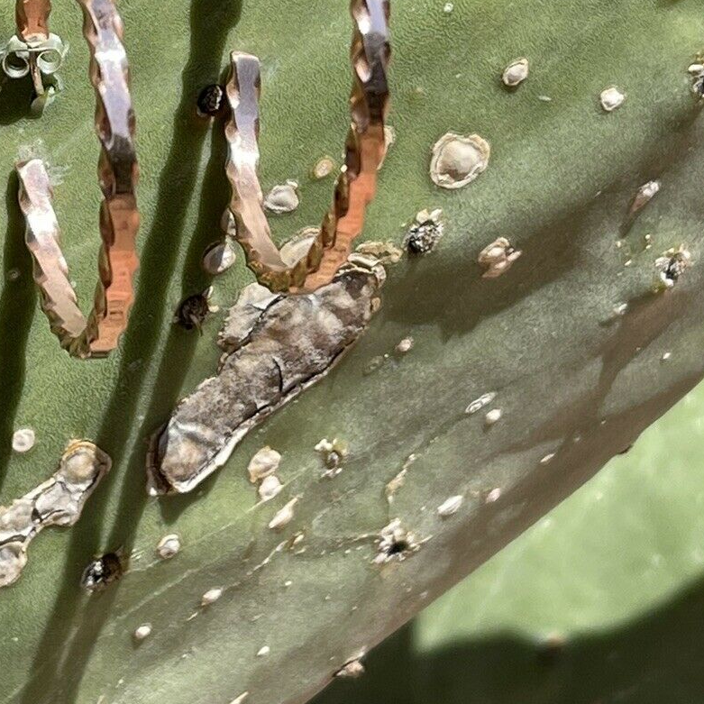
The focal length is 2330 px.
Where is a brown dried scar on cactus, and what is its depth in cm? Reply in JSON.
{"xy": [262, 369], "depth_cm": 21.0}
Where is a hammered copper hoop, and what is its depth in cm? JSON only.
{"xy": [361, 100], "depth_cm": 17.3}
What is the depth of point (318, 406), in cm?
21.8
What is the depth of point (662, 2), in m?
0.210
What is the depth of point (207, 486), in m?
0.216
